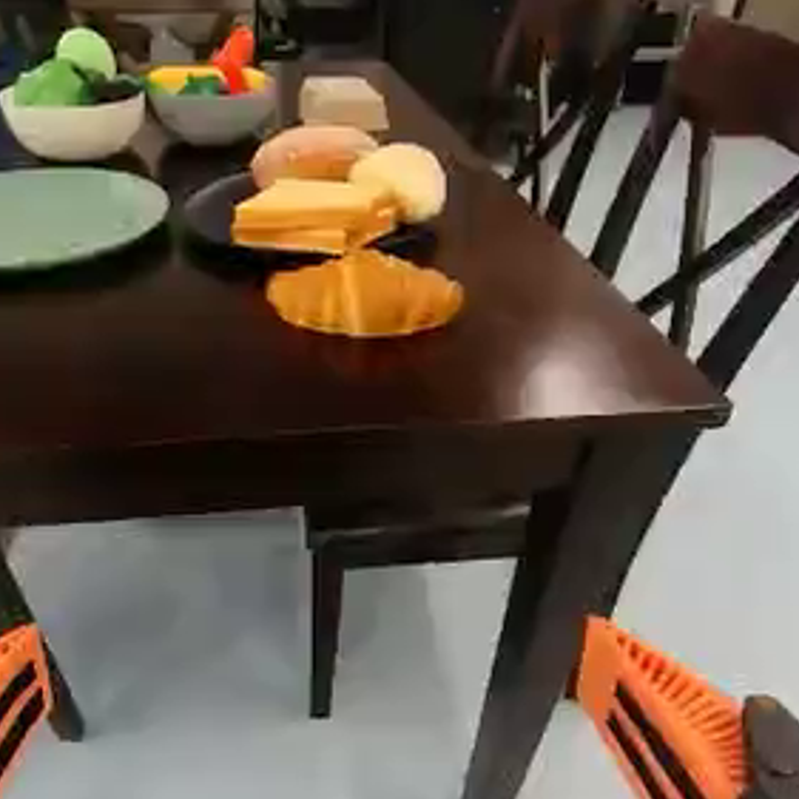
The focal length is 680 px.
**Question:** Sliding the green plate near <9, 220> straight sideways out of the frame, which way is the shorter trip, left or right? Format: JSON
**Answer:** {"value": "left"}

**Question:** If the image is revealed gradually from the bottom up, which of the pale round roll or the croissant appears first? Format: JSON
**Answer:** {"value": "the croissant"}

